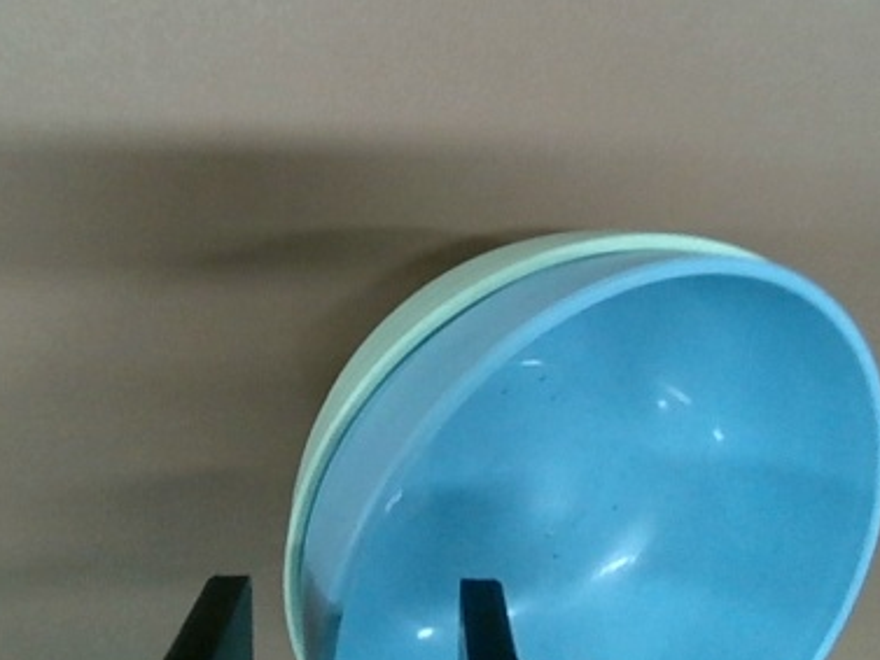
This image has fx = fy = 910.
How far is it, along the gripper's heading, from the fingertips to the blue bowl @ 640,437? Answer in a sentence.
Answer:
Moving straight along its axis, the tool tip reaches the level of the blue bowl @ 640,437 after 0.062 metres.
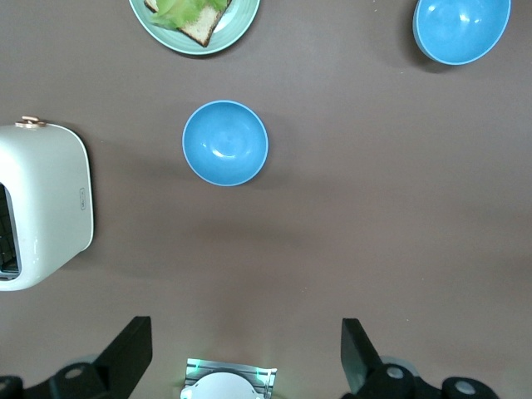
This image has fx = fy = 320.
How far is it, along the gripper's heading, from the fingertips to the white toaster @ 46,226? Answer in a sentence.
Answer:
Moving straight along its axis, the tool tip reaches the level of the white toaster @ 46,226 after 0.294 metres.
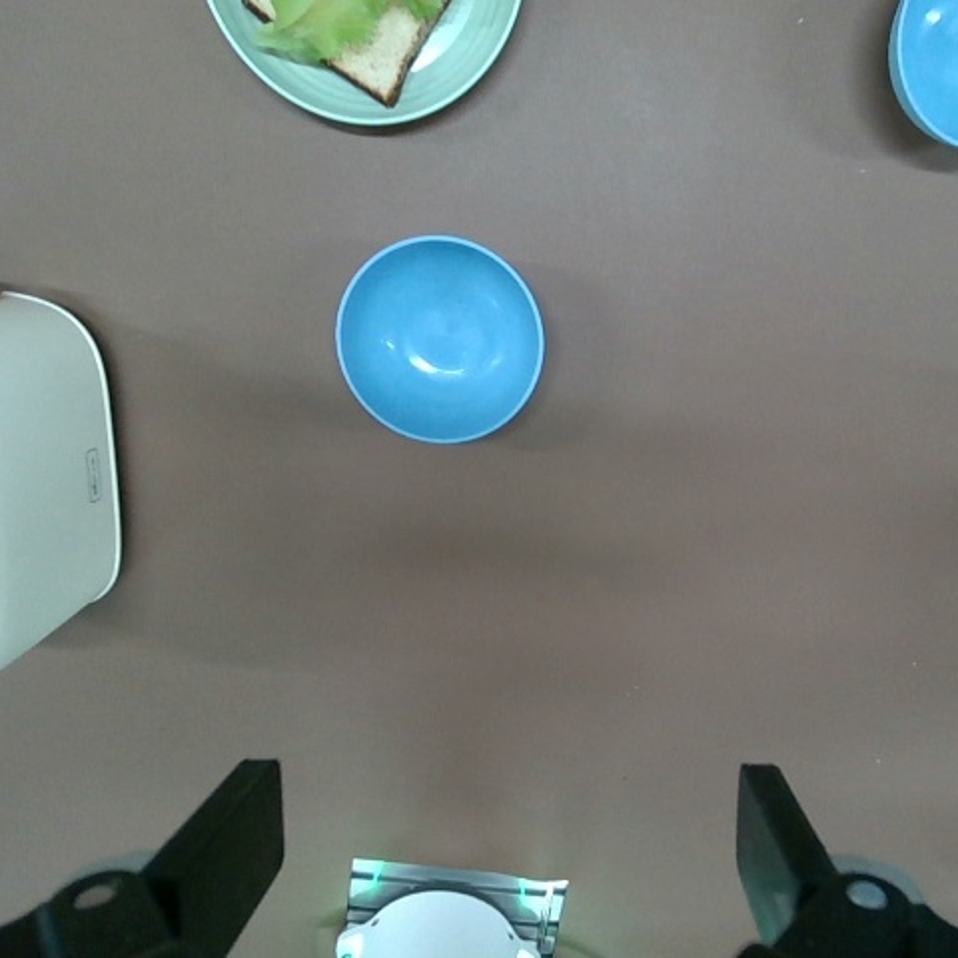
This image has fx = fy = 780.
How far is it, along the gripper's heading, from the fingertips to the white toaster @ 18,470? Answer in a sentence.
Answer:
Moving straight along its axis, the tool tip reaches the level of the white toaster @ 18,470 after 0.297 metres.
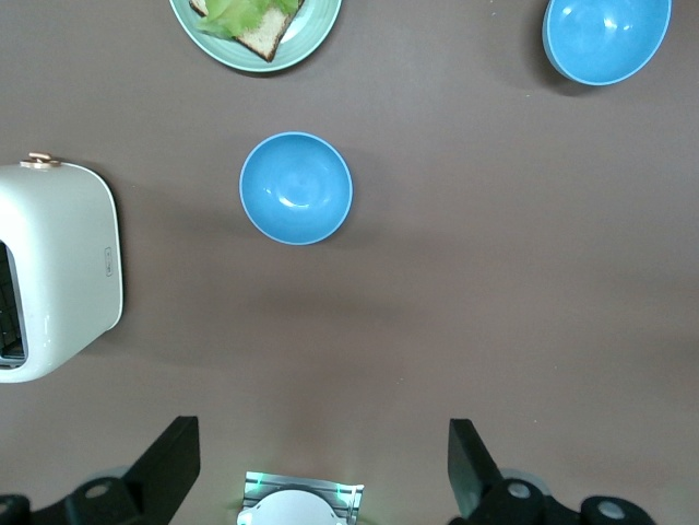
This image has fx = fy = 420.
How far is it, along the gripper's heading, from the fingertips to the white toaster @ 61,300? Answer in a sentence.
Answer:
Moving straight along its axis, the tool tip reaches the level of the white toaster @ 61,300 after 0.294 metres.
